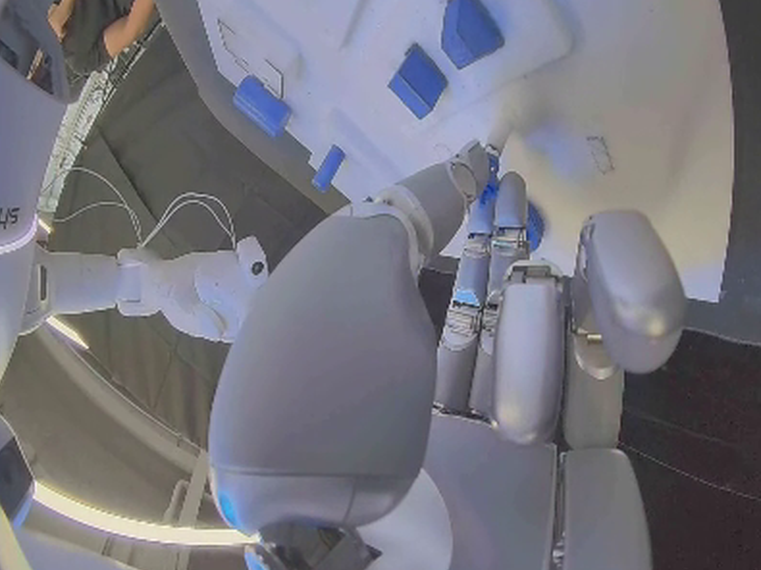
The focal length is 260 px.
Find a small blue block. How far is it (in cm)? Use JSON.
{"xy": [419, 81], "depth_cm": 10.6}
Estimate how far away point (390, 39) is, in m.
0.111
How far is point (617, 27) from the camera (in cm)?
5.7
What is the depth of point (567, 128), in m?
0.102
